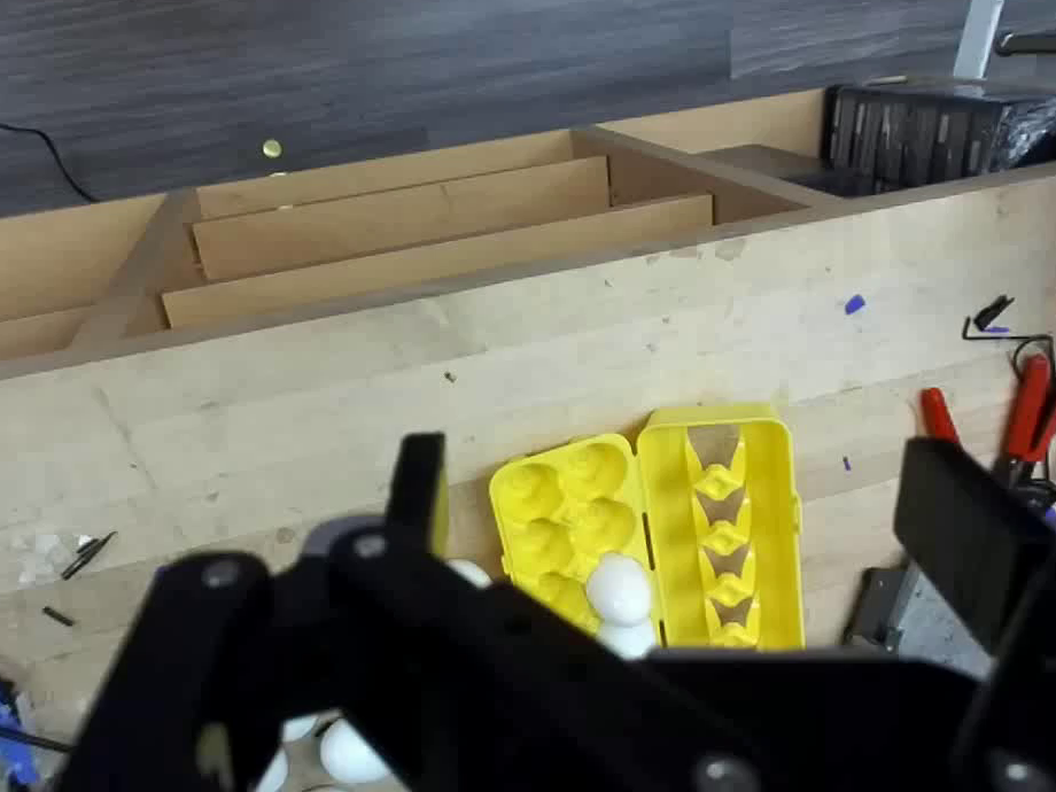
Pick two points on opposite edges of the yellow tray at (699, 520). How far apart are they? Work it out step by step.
Real span ~ 21.2 cm
Edges: (499, 534), (799, 526)
Apparent span = sqrt((799 - 499)**2 + (534 - 526)**2) = 300 px
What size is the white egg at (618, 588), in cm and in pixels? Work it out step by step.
Real span ~ 4.8 cm
Edges: (618, 554), (618, 623)
Apparent span = 623 - 554 = 69 px
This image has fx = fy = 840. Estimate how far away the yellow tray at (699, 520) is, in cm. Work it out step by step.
Distance from the camera = focal length * real span / apparent span = 840 * 21.2 / 300 = 59.4 cm
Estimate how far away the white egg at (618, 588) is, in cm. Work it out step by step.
Distance from the camera = focal length * real span / apparent span = 840 * 4.8 / 69 = 58.4 cm
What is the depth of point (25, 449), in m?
0.50
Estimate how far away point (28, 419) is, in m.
0.49
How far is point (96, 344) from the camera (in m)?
0.51
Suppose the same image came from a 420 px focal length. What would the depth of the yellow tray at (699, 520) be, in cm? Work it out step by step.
Distance from the camera = focal length * real span / apparent span = 420 * 21.2 / 300 = 29.7 cm
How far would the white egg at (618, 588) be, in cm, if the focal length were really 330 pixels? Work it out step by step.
Distance from the camera = focal length * real span / apparent span = 330 * 4.8 / 69 = 23.0 cm
